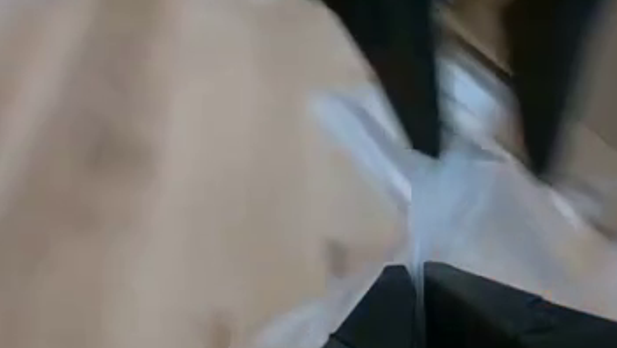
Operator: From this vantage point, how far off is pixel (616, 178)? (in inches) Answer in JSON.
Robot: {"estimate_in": 13.6}
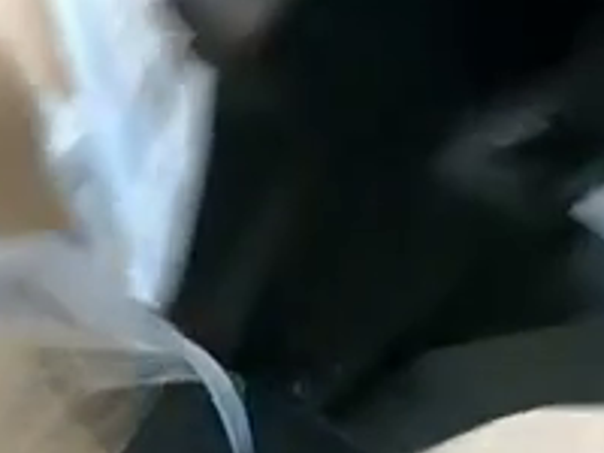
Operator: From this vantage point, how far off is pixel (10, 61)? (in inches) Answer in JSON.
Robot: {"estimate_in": 7.4}
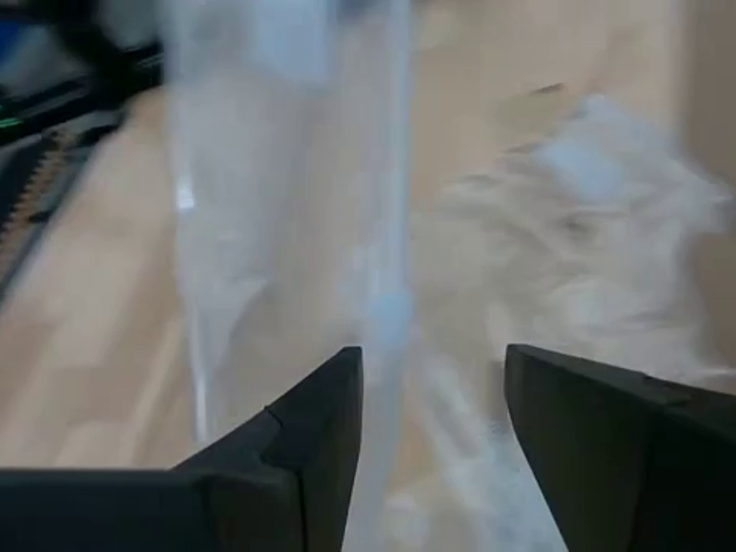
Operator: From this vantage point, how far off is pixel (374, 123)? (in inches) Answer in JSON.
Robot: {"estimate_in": 12.1}
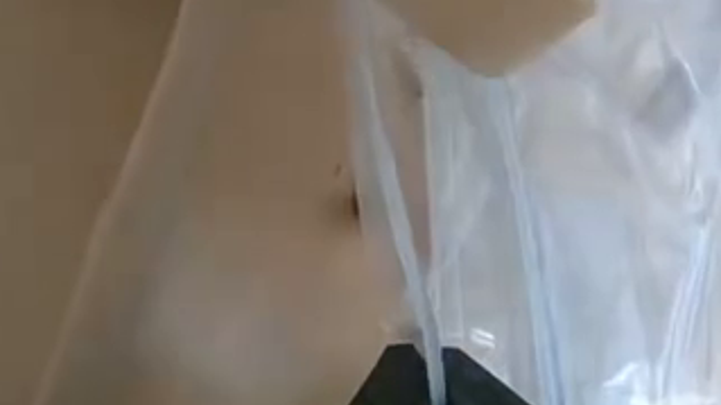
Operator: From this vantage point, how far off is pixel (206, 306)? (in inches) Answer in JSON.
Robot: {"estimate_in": 5.5}
